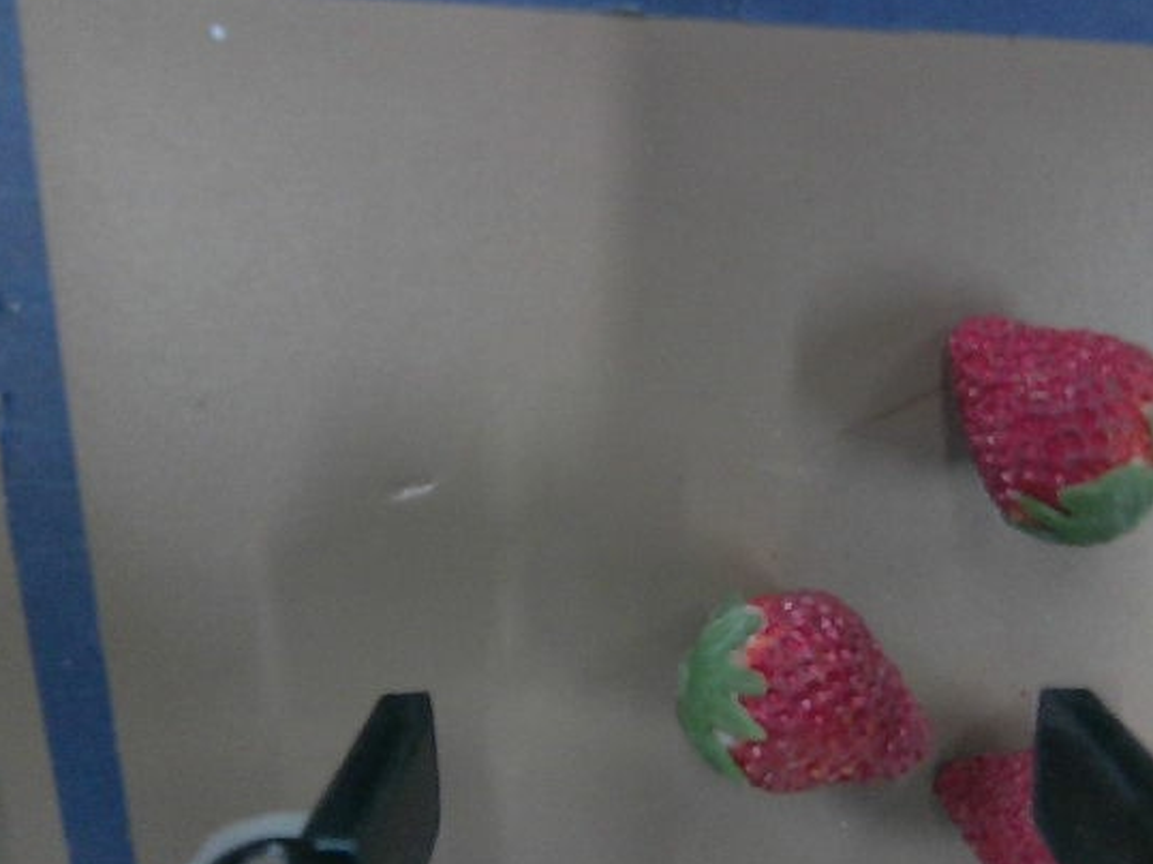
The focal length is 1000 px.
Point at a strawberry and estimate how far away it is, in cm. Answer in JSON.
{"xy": [794, 702], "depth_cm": 14.7}
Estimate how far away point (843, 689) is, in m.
0.148
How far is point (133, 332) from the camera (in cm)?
13.3
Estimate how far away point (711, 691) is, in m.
0.151
